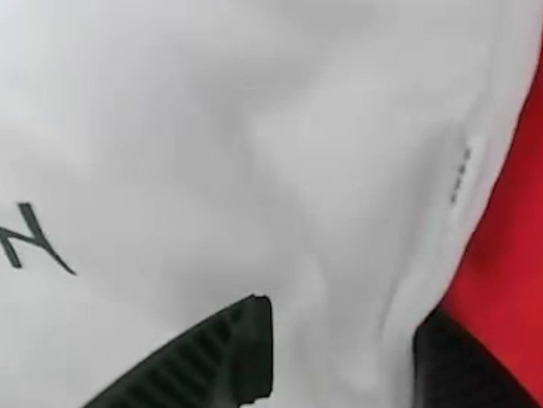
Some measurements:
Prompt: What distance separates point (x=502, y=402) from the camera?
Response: 10.0 centimetres.

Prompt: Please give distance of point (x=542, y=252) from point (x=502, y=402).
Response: 5.7 centimetres.

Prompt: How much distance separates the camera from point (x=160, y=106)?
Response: 13.9 centimetres.

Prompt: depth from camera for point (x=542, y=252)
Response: 14.7 centimetres.

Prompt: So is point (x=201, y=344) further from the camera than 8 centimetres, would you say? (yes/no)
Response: Yes.

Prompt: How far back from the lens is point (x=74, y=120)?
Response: 14.2 centimetres.

